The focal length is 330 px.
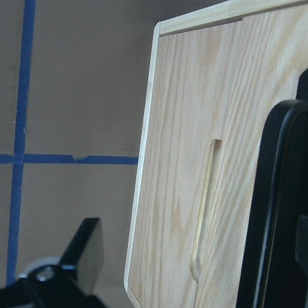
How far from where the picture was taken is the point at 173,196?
305 mm

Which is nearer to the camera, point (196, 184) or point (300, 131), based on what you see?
point (300, 131)

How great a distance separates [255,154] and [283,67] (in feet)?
0.181

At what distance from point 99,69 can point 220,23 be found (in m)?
0.144

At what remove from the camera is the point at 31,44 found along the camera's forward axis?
0.314 meters

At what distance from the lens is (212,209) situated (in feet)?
0.801

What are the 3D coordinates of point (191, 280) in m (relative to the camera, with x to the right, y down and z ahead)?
(0.031, 0.105, 0.269)

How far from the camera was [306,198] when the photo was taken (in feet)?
0.519

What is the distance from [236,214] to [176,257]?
0.101m

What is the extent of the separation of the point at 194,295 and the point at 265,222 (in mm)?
139

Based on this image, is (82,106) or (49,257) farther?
(49,257)

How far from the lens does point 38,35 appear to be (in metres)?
0.315

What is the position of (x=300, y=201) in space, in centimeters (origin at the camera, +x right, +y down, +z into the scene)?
(7.2, 2.4, 15.7)

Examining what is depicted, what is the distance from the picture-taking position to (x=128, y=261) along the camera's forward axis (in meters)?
0.404

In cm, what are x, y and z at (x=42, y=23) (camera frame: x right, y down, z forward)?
(-10.6, -12.4, 31.4)

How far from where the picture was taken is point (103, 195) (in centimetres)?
38.1

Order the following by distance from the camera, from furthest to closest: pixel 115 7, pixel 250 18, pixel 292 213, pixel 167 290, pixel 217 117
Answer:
pixel 115 7 > pixel 167 290 > pixel 217 117 > pixel 250 18 > pixel 292 213

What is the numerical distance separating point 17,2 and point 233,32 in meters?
0.201

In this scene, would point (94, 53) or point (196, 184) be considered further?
point (94, 53)

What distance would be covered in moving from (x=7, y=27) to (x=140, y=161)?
18.9 cm

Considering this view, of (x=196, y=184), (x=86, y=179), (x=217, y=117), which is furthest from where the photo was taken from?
(x=86, y=179)

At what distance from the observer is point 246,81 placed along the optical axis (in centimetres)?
21.4

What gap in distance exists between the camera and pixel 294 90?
0.179 meters
